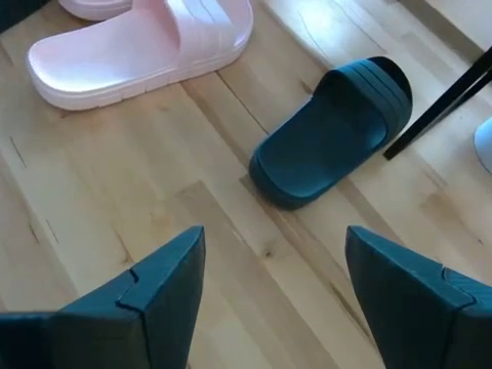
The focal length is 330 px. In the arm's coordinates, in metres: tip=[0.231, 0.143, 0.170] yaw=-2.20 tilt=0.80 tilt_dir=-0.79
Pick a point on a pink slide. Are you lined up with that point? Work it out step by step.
Pink slide: at (173, 40)
Where the gripper would land if lowered straight down: (228, 300)
Offset right in the image ≈ -0.070 m
Offset up in the image ≈ 0.259 m
Image right, in the arm's axes = (cos(yaw), sin(yaw)) = (cos(-2.20), sin(-2.20)) = (-0.589, -0.808)
Image up, in the arm's axes = (-sin(yaw), cos(yaw)) = (0.808, -0.589)
Move = offset right × image right + offset up × image up = -0.070 × (-0.589, -0.808) + 0.259 × (0.808, -0.589) = (0.251, -0.096) m
Goal = tip + move = (0.231, 0.143) + (0.251, -0.096) = (0.482, 0.047) m
Distance to move = √(0.251² + (-0.096)²) = 0.269 m
Lined up (within 0.02 m)? 0.269 ≥ 0.02, so no
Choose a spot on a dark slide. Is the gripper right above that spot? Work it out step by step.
Dark slide: at (353, 117)
Where the gripper would land if lowered straight down: (228, 300)
Offset right in the image ≈ 0.121 m
Offset up in the image ≈ 0.179 m
Image right, in the arm's axes = (cos(yaw), sin(yaw)) = (cos(-2.20), sin(-2.20)) = (-0.589, -0.808)
Image up, in the arm's axes = (-sin(yaw), cos(yaw)) = (0.808, -0.589)
Move = offset right × image right + offset up × image up = 0.121 × (-0.589, -0.808) + 0.179 × (0.808, -0.589) = (0.073, -0.203) m
Goal = tip + move = (0.231, 0.143) + (0.073, -0.203) = (0.304, -0.060) m
Distance to move = √(0.073² + (-0.203)²) = 0.216 m
Lined up (within 0.02 m)? 0.216 ≥ 0.02, so no
